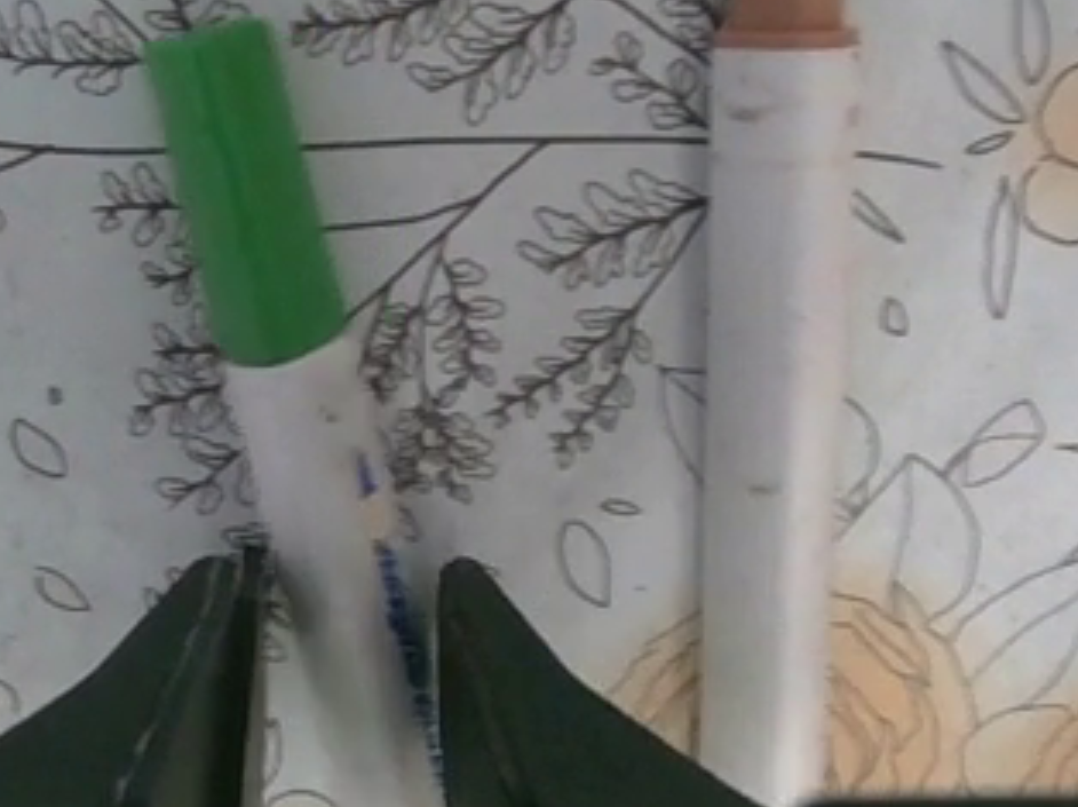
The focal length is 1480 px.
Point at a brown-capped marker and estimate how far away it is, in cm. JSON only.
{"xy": [777, 406], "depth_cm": 14.3}
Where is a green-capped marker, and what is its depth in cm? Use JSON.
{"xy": [248, 235], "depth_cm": 12.9}
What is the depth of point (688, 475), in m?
0.150
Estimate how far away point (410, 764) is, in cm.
15.4
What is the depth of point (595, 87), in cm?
13.9
